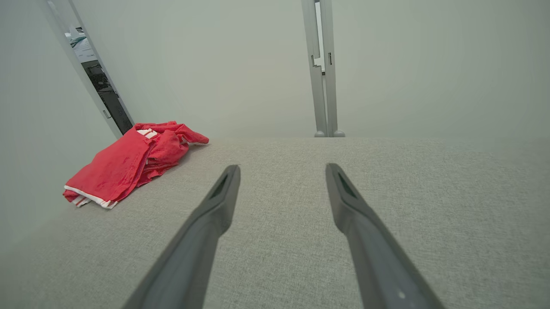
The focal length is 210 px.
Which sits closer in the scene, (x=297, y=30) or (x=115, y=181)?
(x=115, y=181)

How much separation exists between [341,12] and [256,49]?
287mm

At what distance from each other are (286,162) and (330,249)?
0.192 meters

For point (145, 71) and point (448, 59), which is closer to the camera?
point (448, 59)

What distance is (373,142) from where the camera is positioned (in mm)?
410

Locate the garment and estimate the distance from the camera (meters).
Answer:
(129, 161), 0.427 meters

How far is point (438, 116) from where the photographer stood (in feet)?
2.053

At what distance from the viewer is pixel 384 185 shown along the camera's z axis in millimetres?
291

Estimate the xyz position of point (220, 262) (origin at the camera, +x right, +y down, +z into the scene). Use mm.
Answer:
(-62, 124, 242)

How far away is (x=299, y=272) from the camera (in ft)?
0.702

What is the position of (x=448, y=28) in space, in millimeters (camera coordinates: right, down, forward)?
(439, -319, 515)

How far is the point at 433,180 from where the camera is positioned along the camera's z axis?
0.283 meters

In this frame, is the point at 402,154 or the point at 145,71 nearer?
the point at 402,154

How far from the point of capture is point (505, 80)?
52.4 centimetres

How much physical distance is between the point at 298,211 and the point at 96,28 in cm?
121.8

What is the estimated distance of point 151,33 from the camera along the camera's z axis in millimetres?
825

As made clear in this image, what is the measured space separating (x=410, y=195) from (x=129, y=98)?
49.11 inches

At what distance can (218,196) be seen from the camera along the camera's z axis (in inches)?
3.40
